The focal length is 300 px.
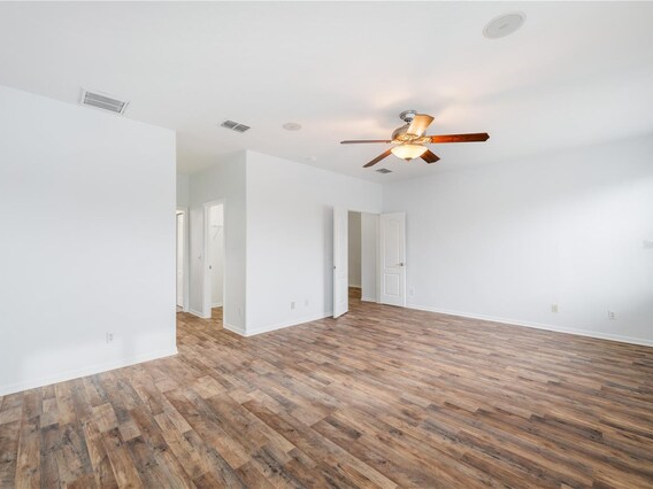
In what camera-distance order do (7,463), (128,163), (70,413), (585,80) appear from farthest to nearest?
(128,163)
(585,80)
(70,413)
(7,463)

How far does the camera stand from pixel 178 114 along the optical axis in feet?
10.6

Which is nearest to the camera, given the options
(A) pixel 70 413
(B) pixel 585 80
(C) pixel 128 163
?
(A) pixel 70 413

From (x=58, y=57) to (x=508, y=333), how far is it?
6196mm

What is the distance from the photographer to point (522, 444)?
6.73ft

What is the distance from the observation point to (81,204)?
298cm

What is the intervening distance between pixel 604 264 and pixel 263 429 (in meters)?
5.20

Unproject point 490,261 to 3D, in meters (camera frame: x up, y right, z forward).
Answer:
(-0.31, 2.97, 5.51)

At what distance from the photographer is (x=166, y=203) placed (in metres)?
3.59

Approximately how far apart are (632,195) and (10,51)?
7056 mm

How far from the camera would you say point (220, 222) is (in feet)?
22.0

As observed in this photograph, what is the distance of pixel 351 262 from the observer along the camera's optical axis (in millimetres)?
9528

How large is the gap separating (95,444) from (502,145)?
560 centimetres

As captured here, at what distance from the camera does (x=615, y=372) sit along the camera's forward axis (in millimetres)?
3275

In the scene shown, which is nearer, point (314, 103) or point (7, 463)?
point (7, 463)

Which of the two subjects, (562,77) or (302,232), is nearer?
(562,77)

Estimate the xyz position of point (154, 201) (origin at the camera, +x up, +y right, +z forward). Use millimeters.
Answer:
(520, -2086, 3494)

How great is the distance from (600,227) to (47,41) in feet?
21.8

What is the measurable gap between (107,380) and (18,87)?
9.55 feet

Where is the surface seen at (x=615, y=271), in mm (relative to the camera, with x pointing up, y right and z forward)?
(-389, 4138, 4402)

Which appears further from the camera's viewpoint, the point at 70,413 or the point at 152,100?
the point at 152,100

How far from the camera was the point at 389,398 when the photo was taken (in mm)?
2640

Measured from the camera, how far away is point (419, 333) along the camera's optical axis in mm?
4655
